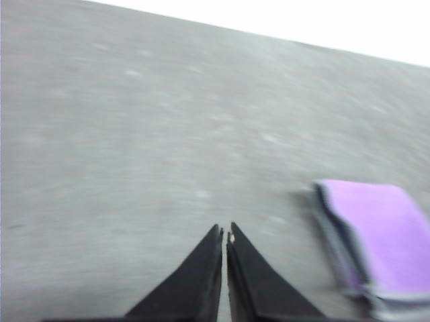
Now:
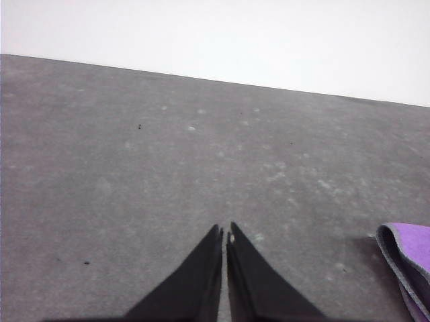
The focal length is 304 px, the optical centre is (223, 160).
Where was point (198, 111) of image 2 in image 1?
[140, 53]
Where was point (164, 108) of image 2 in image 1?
[100, 47]
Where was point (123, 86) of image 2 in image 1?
[50, 17]
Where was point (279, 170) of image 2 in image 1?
[226, 123]
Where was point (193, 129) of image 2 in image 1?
[134, 74]
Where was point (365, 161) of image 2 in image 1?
[310, 113]
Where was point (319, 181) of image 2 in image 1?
[264, 135]
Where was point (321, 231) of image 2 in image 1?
[262, 186]
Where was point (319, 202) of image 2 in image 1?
[263, 157]
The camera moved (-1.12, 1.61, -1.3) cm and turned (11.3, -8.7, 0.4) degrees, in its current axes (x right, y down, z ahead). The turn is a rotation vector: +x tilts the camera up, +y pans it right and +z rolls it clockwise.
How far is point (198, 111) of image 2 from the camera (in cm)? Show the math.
In image 1: (140, 53)
Lens distortion: small
Corrected for the turn = (140, 53) rotated by (-11.3, 8.7, -0.4) degrees = (190, 119)
Disparity in x = 190 - 198 = -8 px, too small to triangulate
Estimated depth: about 54.4 cm
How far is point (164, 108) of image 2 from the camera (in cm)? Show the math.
In image 1: (100, 47)
Lens distortion: small
Corrected for the turn = (100, 47) rotated by (-11.3, 8.7, -0.4) degrees = (155, 116)
Disparity in x = 155 - 164 = -9 px, too small to triangulate
Estimated depth: about 53.3 cm
